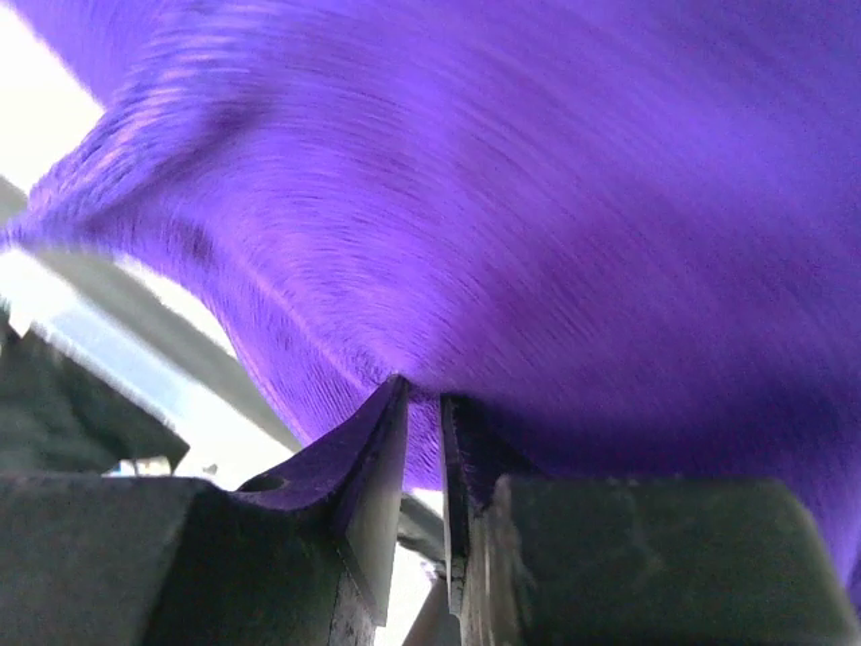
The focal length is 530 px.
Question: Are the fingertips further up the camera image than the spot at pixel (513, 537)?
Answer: yes

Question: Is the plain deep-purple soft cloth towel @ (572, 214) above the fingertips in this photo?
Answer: yes

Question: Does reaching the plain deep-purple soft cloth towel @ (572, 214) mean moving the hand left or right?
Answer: right

